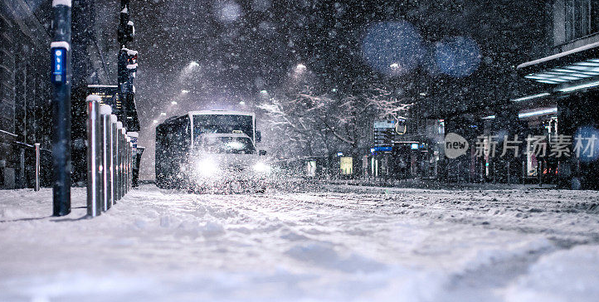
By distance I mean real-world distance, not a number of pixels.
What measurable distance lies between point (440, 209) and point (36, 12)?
17.6 m

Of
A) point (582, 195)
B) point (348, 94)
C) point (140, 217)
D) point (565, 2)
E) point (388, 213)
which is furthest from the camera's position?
point (348, 94)

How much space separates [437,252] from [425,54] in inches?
1325

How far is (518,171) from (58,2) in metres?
23.6

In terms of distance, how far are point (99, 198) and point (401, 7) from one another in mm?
34284

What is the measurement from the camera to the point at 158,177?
19.5 m

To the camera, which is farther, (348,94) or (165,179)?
(348,94)

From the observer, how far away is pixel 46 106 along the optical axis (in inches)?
794

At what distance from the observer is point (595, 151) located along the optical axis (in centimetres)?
1789

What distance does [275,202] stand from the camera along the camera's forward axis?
954 centimetres

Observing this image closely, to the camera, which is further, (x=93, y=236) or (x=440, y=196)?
(x=440, y=196)

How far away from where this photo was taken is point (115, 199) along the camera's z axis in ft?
27.7

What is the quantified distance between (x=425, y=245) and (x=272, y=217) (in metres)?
2.62

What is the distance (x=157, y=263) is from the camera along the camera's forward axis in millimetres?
3046

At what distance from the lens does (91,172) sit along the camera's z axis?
5834 millimetres

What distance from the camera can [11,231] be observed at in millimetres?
4460

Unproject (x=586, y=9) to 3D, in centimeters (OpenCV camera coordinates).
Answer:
(1094, -540, 1829)

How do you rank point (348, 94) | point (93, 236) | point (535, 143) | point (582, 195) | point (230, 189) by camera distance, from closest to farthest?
point (93, 236) < point (582, 195) < point (230, 189) < point (535, 143) < point (348, 94)

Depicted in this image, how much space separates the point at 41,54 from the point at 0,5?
236 inches

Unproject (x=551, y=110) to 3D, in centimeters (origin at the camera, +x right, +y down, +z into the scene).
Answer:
(1200, -192, 2291)

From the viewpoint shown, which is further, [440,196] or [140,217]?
[440,196]

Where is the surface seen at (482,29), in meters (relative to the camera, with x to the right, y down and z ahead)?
(10.26, -6.82, 26.87)

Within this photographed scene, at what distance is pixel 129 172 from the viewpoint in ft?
42.7
